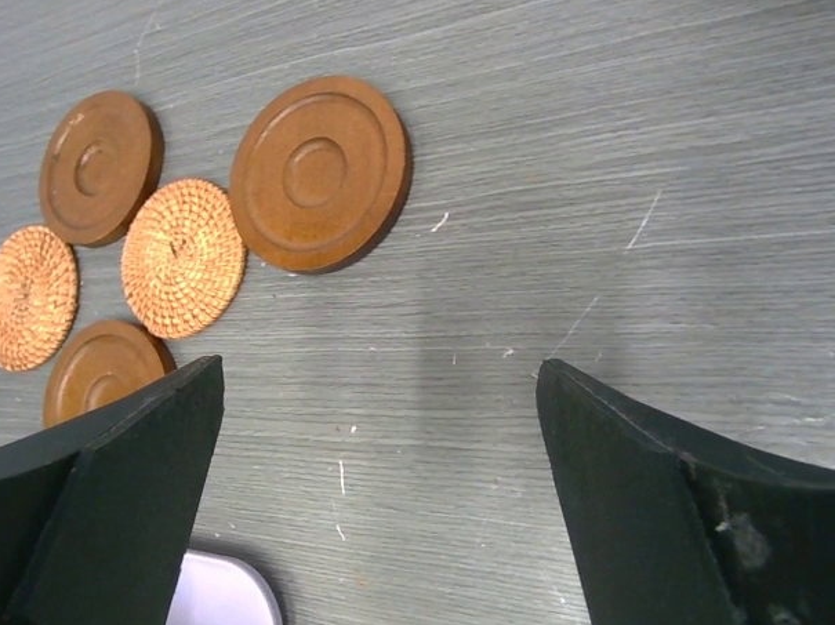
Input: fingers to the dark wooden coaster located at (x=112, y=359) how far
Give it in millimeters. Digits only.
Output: 253
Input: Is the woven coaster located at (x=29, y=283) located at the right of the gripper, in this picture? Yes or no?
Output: No
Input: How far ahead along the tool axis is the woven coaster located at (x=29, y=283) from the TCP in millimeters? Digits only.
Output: 177
